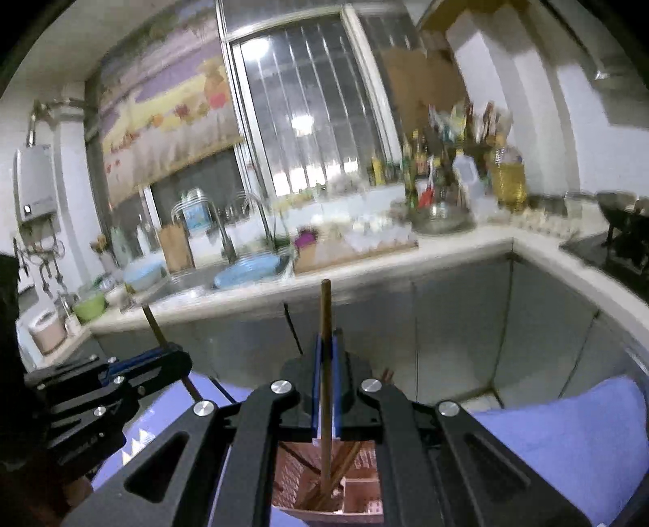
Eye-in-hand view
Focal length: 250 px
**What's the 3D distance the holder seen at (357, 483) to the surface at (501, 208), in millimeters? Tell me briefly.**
~924 mm

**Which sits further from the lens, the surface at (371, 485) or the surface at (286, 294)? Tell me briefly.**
The surface at (286, 294) is the more distant one.

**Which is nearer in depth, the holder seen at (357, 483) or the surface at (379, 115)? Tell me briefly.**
That's the holder seen at (357, 483).

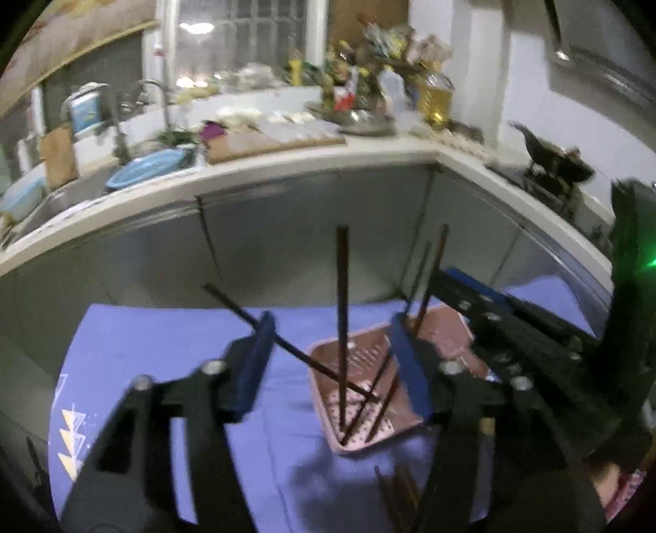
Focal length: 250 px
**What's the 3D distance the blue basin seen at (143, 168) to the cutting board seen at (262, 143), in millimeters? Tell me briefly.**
~379 mm

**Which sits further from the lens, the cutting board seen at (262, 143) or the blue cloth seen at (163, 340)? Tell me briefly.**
The cutting board is the more distant one.

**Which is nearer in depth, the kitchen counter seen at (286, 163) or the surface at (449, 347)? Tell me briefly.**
That's the surface at (449, 347).

